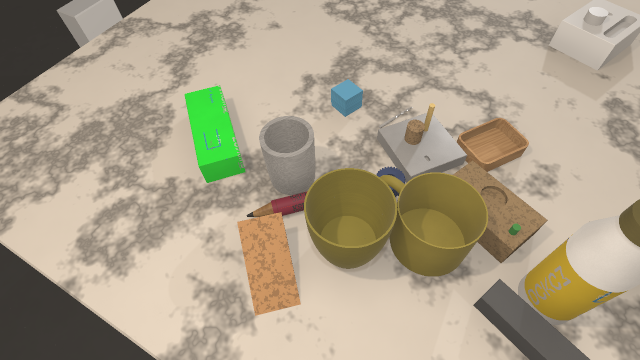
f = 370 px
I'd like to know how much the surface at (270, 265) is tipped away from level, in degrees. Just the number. 25
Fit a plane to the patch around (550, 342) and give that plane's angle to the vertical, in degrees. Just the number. 90
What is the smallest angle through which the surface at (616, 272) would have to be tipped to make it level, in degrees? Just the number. 70
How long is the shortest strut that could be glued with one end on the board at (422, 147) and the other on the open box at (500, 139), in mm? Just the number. 5
